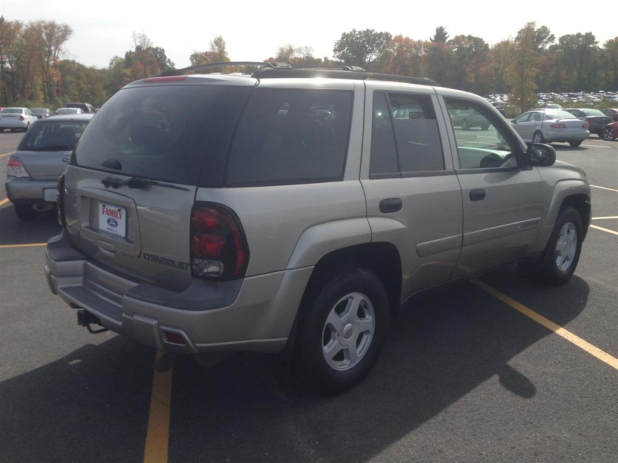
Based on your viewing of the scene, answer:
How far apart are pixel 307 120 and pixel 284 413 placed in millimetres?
1750

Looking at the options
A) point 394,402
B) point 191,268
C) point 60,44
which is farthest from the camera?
point 60,44

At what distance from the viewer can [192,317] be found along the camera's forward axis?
2.88 m

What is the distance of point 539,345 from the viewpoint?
172 inches

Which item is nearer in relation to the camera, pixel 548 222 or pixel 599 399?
pixel 599 399

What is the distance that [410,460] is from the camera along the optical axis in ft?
9.78

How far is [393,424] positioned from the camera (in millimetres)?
3307

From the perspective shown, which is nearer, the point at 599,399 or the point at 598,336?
the point at 599,399

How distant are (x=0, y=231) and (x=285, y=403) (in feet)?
21.1

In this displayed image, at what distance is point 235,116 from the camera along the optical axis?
307 centimetres

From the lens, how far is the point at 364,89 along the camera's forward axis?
374 centimetres

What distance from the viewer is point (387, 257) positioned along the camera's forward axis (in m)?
3.83

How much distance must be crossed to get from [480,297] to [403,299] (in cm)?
173

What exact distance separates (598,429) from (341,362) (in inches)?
59.4

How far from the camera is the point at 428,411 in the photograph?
11.3 feet

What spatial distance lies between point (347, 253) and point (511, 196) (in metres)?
1.87

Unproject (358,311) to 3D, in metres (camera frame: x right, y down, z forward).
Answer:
(0.32, 0.52, 3.73)

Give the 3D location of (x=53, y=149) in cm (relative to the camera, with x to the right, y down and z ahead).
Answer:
(-377, -121, 848)

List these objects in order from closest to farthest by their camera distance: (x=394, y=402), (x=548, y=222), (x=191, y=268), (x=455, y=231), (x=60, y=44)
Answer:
1. (x=191, y=268)
2. (x=394, y=402)
3. (x=455, y=231)
4. (x=548, y=222)
5. (x=60, y=44)

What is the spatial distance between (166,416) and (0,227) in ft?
21.2

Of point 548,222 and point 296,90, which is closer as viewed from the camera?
point 296,90

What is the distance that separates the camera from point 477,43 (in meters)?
75.4

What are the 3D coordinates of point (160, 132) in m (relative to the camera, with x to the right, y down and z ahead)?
(-0.84, -0.56, 3.25)
